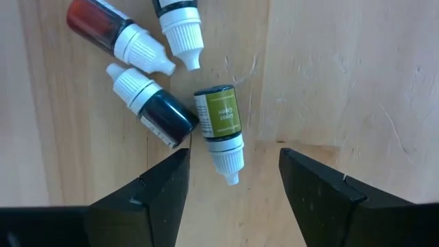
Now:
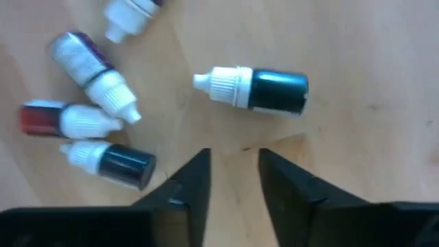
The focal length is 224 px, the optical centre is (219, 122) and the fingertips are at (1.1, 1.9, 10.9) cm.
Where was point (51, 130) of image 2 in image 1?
[100, 40]
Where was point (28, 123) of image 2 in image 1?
[78, 16]
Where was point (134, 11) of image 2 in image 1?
out of view
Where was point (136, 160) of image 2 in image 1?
[186, 121]
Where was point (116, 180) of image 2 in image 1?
[152, 127]
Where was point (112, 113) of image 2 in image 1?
[175, 51]
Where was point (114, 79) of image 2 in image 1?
[194, 16]
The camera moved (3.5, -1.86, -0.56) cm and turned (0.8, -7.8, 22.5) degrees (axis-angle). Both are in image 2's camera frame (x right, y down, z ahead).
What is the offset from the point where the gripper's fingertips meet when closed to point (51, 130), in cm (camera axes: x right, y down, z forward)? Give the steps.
Match in image 1: (100, 40)
Lens distortion: small
With the camera's turn undone = (100, 40) rotated by (-0.8, 7.8, -22.5) degrees = (117, 91)
Parallax in x = 117 - 51 = 66 px
Pixels from centre = 117 - 219 = -102 px
Depth = (focal length · move right - pixels from centre · move ahead) / parallax = (224 · 3.5 - (-102) · (-0.56)) / 66 = (784 - 57.12) / 66 = 726.88 / 66 = 11.0 cm
Right of the camera ≈ -8.4 cm
Down from the camera ≈ 0.4 cm
From the fingertips = (right, down, depth) - fingertips = (-8.4, 0.4, 11.0) - (1.1, 1.9, 10.9) = (-9.5, -1.5, 0.1) cm
If I closed now, would that point be between the fingertips? no
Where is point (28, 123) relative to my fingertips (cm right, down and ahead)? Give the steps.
Match in image 1: (78, 16)
Lens distortion: small
With the camera's turn undone = (78, 16) rotated by (-0.8, 7.8, -22.5) degrees = (92, 79)
Parallax in x = 92 - 28 = 64 px
Pixels from centre = 92 - 219 = -127 px
Depth = (focal length · move right - pixels from centre · move ahead) / parallax = (224 · 3.5 - (-127) · (-0.56)) / 64 = (784 - 71.12) / 64 = 712.88 / 64 = 11.1 cm
Right of the camera = (x - centre x) · depth / focal length = (28 - 219) · 11.1 / 224 = -9.5 cm
Down from the camera = (y - centre y) · depth / focal length = (123 - 122) · 11.1 / 224 = 0.0 cm
From the fingertips = (right, down, depth) - fingertips = (-9.5, 0.0, 11.1) - (1.1, 1.9, 10.9) = (-10.6, -1.9, 0.2) cm
If I closed now, would that point be between the fingertips? no
